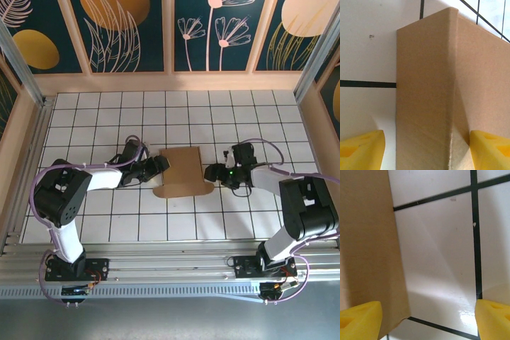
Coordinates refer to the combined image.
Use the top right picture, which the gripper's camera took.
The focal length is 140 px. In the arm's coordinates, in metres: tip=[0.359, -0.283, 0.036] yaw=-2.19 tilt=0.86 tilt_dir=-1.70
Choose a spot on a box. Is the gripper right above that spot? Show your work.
Box: pixel (453, 88)
Spot straight below the gripper: (426, 136)
Error right in the picture ≈ -0.002 m
Error up in the picture ≈ 0.034 m
Picture right, in the arm's axes = (cos(yaw), sin(yaw)) = (cos(-2.19), sin(-2.19)) = (-0.580, -0.814)
Picture up, in the arm's axes = (-sin(yaw), cos(yaw)) = (0.814, -0.580)
Move = error right * picture right + error up * picture up = -0.002 * (-0.580, -0.814) + 0.034 * (0.814, -0.580) = (0.029, -0.018) m
Goal = tip + move = (0.359, -0.283) + (0.029, -0.018) = (0.388, -0.301) m
Distance to move = sqrt(0.029^2 + (-0.018)^2) = 0.034 m
Lined up (within 0.02 m)? 0.034 >= 0.02, so no
